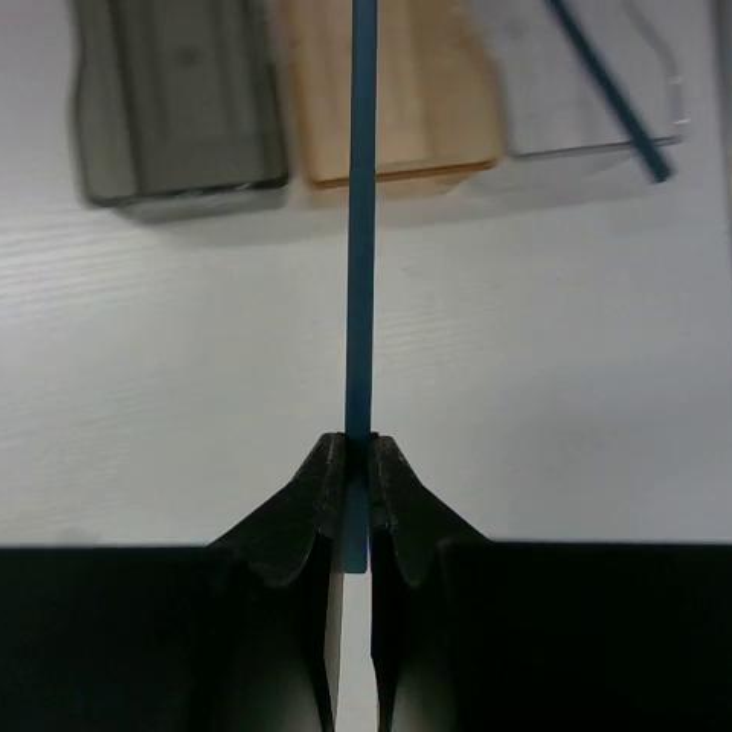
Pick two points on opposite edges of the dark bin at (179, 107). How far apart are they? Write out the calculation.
Physical size ≈ 9.7 cm
Opposite edges: (72, 106), (278, 82)
Size in the image = sqrt((278 - 72)^2 + (106 - 82)^2) = 207 px
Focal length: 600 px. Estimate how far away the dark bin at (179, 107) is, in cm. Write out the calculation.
Depth = focal length * physical size / size in the image = 600 * 9.7 / 207 = 28.1 cm
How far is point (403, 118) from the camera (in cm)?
29.8
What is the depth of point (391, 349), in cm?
30.4
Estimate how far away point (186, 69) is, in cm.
28.4
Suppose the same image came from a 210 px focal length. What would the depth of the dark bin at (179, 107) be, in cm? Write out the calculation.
Depth = focal length * physical size / size in the image = 210 * 9.7 / 207 = 9.8 cm
